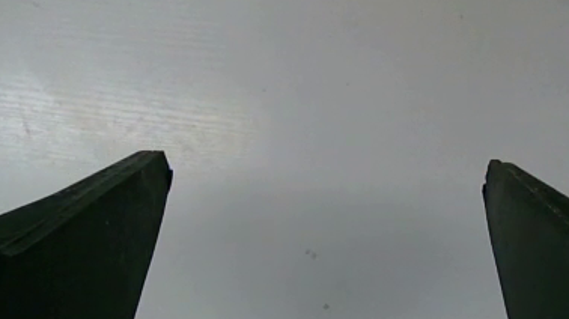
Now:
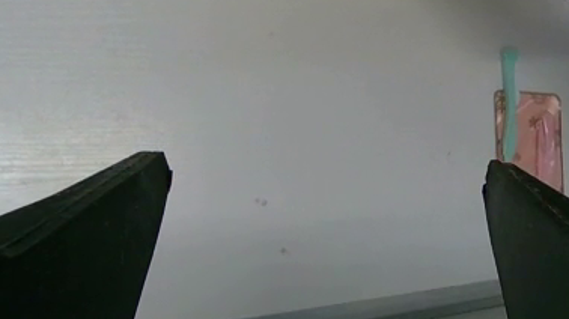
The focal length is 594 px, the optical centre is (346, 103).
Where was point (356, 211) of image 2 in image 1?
[406, 277]
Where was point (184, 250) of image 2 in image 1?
[229, 289]
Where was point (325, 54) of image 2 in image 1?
[401, 111]
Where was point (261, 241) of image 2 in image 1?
[305, 292]
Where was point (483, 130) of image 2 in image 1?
hidden
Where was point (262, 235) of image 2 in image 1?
[308, 286]
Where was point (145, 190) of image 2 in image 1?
on the gripper
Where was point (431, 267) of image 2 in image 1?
out of view
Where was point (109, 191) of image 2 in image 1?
on the gripper
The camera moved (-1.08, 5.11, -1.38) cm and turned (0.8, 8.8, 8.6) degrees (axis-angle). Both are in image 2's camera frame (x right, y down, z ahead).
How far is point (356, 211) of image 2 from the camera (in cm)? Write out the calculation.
In image 1: (406, 277)
Lens distortion: small
Without the rotation = (406, 277) rotated by (-0.8, -8.8, -8.6) degrees = (341, 281)
Disparity in y = 281 − 211 = 70 px
Pixels from centre = 281 − 103 = 178 px
Depth = (focal length × move down − pixels from centre × move ahead) ÷ disparity = (594 × 5.11 − 178 × (-1.38)) ÷ 70 = (3035.34 − (-245.64)) ÷ 70 = 3280.98 ÷ 70 = 46.9 cm
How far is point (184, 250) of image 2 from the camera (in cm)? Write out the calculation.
In image 1: (229, 289)
Lens distortion: small
Without the rotation = (229, 289) rotated by (-0.8, -8.8, -8.6) degrees = (162, 329)
Disparity in y = 329 − 250 = 79 px
Pixels from centre = 329 − 103 = 226 px
Depth = (focal length × move down − pixels from centre × move ahead) ÷ disparity = (594 × 5.11 − 226 × (-1.38)) ÷ 79 = (3035.34 − (-311.88)) ÷ 79 = 3347.22 ÷ 79 = 42.4 cm
